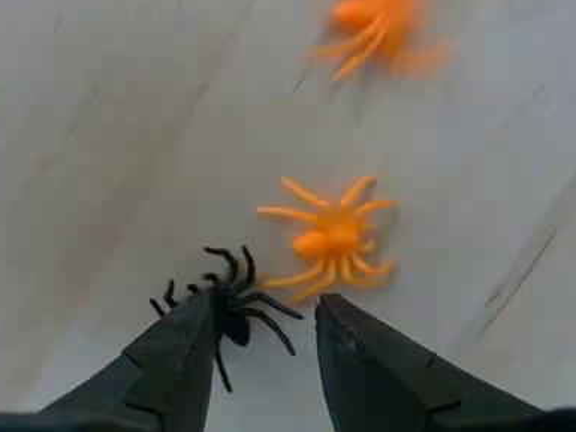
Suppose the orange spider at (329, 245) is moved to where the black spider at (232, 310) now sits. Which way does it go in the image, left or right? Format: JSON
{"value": "left"}
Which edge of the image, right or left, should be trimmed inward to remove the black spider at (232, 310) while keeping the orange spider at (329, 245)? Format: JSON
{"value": "left"}
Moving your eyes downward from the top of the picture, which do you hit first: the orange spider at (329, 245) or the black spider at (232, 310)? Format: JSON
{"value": "the orange spider"}
